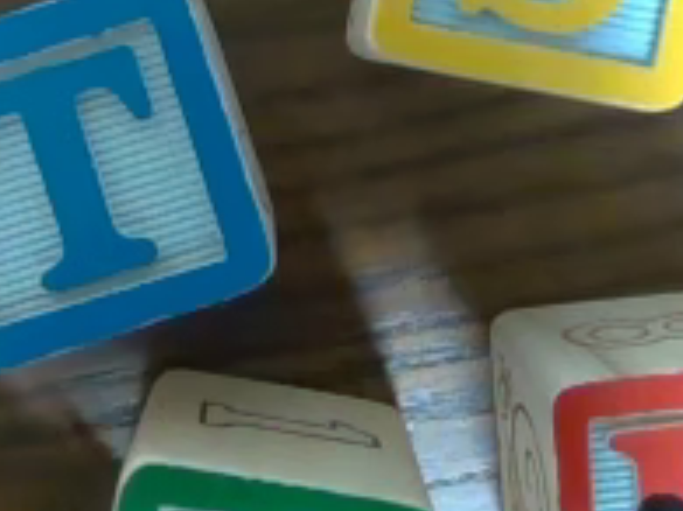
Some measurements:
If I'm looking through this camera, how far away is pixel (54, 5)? 4 in.
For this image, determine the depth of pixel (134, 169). 4 in.
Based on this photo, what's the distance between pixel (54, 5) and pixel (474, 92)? 2 in.
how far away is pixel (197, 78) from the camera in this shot 4 in.
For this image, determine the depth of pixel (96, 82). 4 in.
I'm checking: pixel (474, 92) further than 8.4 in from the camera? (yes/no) No.
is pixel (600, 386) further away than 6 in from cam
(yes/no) No.
